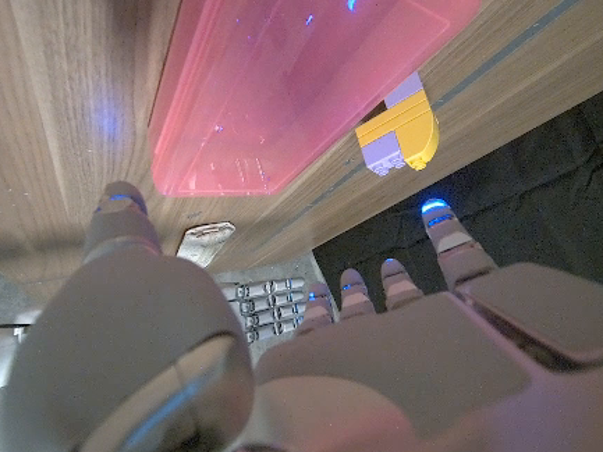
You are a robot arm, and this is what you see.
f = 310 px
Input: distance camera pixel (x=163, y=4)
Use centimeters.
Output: Somewhere near 16 centimeters.
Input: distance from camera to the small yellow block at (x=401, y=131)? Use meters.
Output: It's roughly 0.28 meters from the lens.
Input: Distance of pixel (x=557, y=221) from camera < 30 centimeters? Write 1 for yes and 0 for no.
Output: 0
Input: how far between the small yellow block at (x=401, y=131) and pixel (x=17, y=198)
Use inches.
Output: Just about 14 inches.
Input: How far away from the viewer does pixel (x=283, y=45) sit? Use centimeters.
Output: It's roughly 21 centimeters from the lens.
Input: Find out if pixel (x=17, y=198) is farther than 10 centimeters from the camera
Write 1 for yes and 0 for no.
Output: 1
